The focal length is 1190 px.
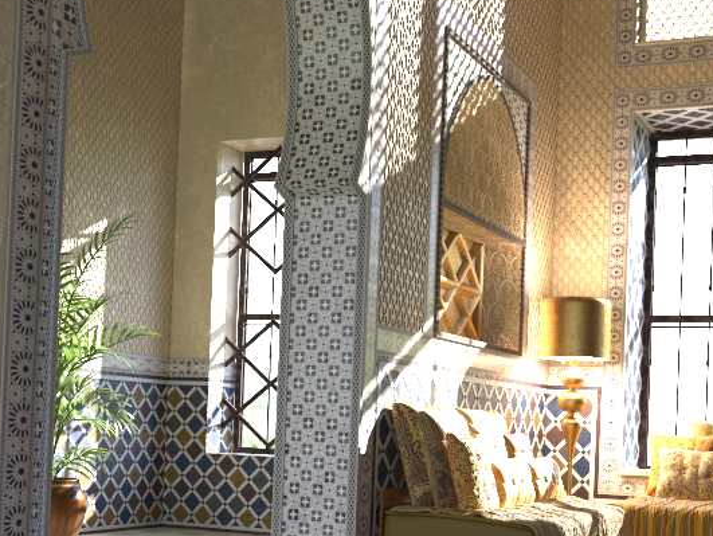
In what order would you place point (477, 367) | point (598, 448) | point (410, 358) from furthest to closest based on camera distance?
1. point (598, 448)
2. point (477, 367)
3. point (410, 358)

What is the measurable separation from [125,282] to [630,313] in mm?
6065

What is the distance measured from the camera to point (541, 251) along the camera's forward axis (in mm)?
13054

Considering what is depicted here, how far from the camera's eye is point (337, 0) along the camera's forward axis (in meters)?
9.11

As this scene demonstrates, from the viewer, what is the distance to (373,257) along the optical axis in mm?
9061

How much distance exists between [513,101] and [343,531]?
534 centimetres

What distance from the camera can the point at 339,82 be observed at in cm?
915

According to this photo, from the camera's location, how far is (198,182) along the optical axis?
15.6 m

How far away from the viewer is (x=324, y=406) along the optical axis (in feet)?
29.0

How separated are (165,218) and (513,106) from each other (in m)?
5.29

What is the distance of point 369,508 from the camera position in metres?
8.90

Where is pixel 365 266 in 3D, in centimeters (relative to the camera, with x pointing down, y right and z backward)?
(-1, 7, -884)

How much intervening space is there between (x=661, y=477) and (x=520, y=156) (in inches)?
141

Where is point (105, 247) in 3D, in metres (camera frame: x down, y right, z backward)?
(-0.23, -2.98, -14.35)

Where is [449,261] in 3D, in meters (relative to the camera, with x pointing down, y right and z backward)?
(-0.06, 0.87, -11.22)

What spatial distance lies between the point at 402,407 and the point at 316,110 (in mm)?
2354

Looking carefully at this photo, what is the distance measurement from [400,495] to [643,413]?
17.6ft

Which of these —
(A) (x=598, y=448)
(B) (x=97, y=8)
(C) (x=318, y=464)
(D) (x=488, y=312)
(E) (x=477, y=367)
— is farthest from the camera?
(B) (x=97, y=8)

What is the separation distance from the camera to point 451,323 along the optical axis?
37.4 feet

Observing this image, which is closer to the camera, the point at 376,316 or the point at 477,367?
the point at 376,316

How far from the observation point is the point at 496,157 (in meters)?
11.7

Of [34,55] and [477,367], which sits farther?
[477,367]

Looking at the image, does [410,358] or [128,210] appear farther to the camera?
[128,210]
